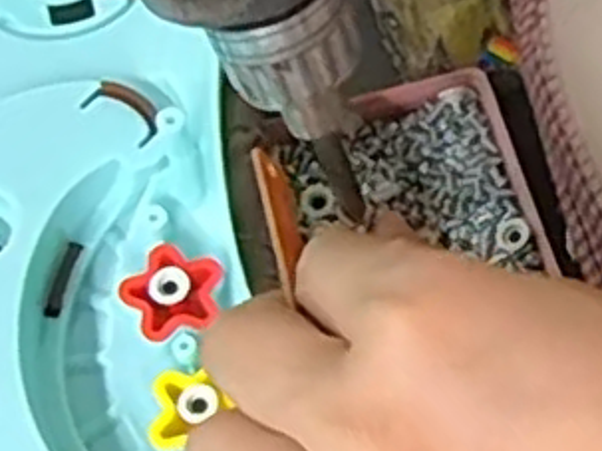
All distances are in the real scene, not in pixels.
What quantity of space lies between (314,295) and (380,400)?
37mm

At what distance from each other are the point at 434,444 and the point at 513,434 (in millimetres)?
13

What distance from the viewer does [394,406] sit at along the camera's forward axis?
0.582 ft

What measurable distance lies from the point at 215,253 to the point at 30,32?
0.084 meters

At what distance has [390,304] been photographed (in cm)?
18.2

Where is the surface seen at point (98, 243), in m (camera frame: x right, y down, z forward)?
(-0.056, 0.005, 0.311)

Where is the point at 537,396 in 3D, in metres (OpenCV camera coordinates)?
(0.038, 0.028, 0.176)

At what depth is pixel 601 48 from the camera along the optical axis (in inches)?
9.39

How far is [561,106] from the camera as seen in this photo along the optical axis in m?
0.258

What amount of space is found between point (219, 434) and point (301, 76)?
0.220ft

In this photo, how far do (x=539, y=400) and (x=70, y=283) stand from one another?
165 mm

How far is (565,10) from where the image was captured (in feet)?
0.824

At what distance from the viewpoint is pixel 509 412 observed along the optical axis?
0.176 metres

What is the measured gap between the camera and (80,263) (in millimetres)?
308

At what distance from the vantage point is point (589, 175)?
0.250 metres

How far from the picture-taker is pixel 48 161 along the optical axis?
0.986 feet

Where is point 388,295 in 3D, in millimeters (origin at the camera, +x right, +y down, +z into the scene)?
(15, 12, 184)

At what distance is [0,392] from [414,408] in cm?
13.3
